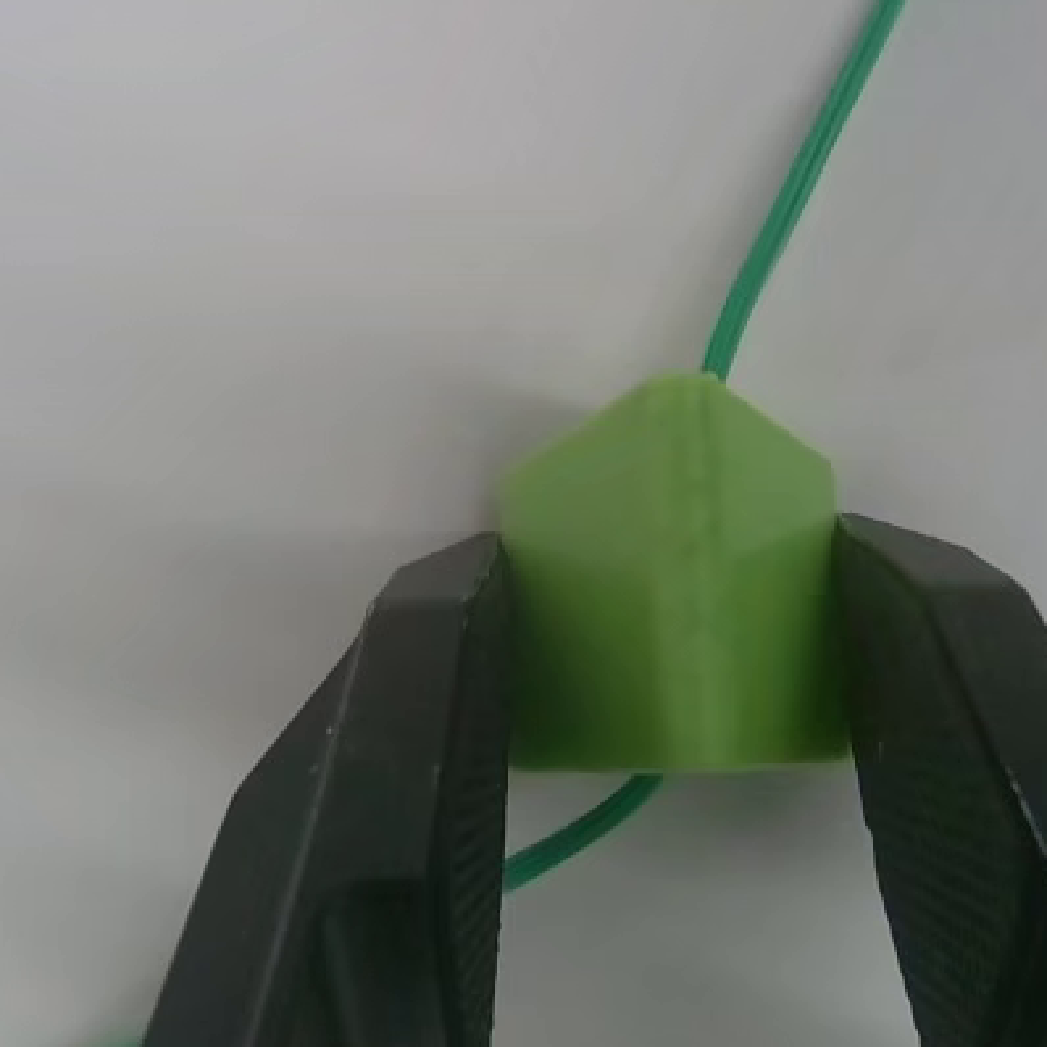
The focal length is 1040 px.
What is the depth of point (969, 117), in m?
0.107
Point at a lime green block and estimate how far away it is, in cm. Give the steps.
Pixel: (669, 532)
Endpoints: (661, 380), (679, 769)
Apparent size = √((679 - 661)² + (769 - 380)²) = 389 px
Real size ≈ 3.0 cm
Distance from the camera = focal length · real size / apparent size = 1040 · 3.0 / 389 = 8.0 cm
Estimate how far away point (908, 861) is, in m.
0.075
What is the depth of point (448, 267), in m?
0.107
